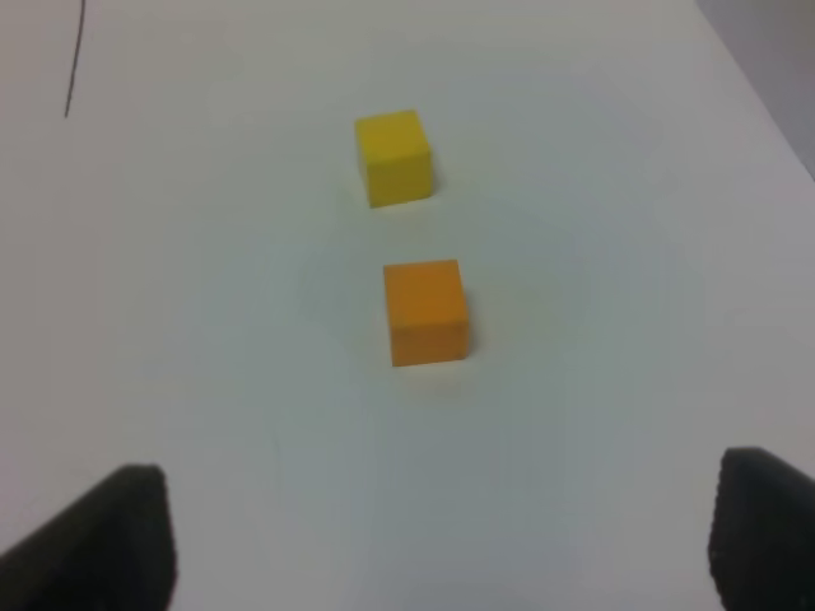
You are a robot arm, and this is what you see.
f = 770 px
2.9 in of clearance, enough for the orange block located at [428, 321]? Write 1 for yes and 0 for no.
1
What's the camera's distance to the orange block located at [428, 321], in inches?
I'd estimate 15 in.
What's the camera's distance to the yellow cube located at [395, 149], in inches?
Looks like 18 in.
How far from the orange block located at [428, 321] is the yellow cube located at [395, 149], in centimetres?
Somewhere around 13 cm.
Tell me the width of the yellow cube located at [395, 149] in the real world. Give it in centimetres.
That'd be about 4 cm.
